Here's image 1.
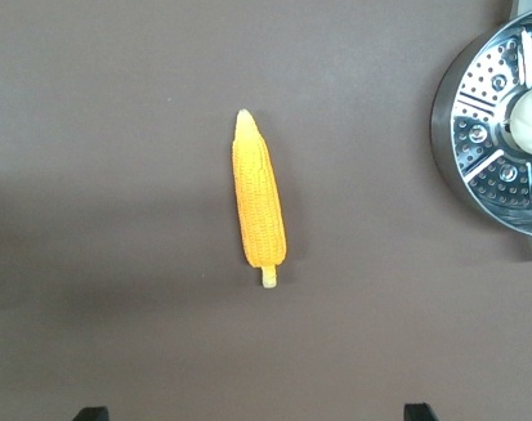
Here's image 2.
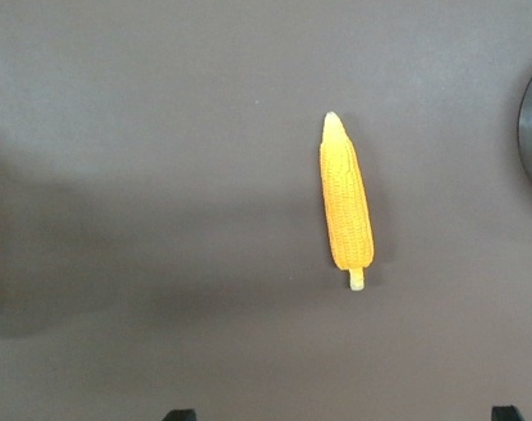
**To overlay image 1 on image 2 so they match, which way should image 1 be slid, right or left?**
right

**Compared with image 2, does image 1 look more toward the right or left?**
right

